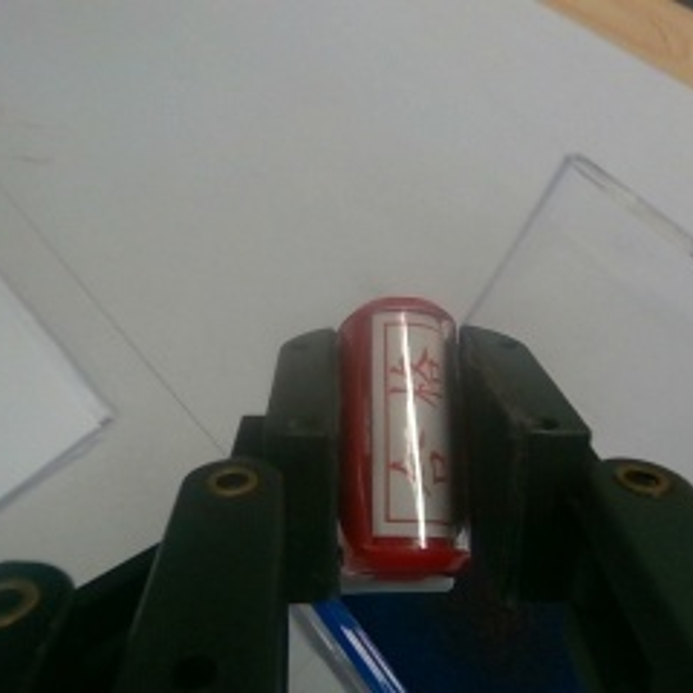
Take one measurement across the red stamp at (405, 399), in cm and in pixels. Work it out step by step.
Physical span ≈ 4.0 cm
Opposite edges: (405, 298), (405, 581)
Span in the image = 581 − 298 = 283 px
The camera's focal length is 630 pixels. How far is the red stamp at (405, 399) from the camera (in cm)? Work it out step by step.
Depth = focal length × physical span / span in the image = 630 × 4.0 / 283 = 8.9 cm
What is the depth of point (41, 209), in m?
0.275
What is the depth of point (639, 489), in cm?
6.8
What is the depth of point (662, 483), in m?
0.069
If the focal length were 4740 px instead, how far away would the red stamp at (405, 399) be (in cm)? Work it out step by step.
Depth = focal length × physical span / span in the image = 4740 × 4.0 / 283 = 67.0 cm
